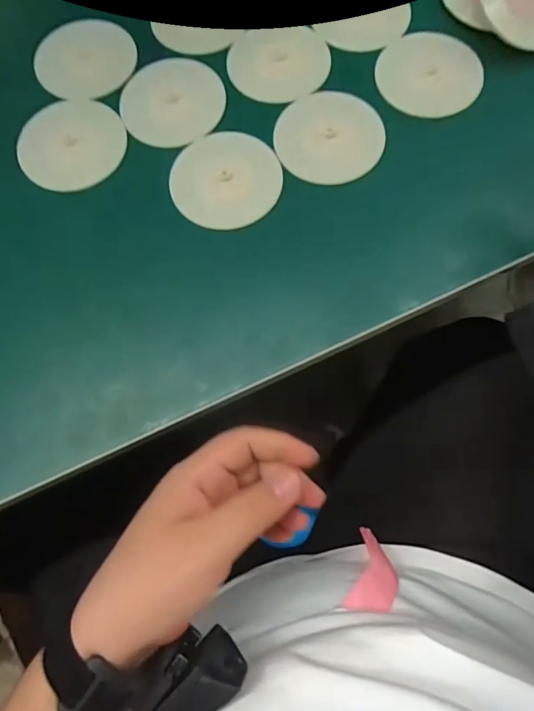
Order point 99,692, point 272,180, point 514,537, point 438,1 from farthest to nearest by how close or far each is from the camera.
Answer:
1. point 514,537
2. point 438,1
3. point 272,180
4. point 99,692

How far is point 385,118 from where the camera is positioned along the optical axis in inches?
13.93

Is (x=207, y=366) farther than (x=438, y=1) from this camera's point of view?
No

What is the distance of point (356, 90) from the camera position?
0.360 m

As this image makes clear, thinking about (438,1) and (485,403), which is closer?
(438,1)

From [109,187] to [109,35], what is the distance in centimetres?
15.0

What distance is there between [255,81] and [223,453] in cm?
30.7

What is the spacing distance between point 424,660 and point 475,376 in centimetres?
34.6

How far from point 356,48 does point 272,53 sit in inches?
2.87

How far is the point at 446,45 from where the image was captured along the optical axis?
1.206 feet

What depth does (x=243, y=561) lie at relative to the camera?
0.457m

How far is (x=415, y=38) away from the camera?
14.59 inches

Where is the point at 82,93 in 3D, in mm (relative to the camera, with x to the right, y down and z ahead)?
(-152, -216, 361)

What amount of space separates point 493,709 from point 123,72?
496 millimetres

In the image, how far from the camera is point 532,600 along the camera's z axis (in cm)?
37.4

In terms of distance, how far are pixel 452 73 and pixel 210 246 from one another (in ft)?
0.811

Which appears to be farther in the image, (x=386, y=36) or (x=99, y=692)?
(x=386, y=36)

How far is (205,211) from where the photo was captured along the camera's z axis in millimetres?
334

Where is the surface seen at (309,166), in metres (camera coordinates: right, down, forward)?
(0.033, -0.149, 0.345)

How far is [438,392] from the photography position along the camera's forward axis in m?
0.525

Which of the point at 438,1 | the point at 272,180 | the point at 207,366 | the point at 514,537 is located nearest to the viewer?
the point at 207,366

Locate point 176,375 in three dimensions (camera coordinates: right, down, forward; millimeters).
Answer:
(-63, 14, 303)

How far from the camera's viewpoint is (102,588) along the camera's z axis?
223 mm
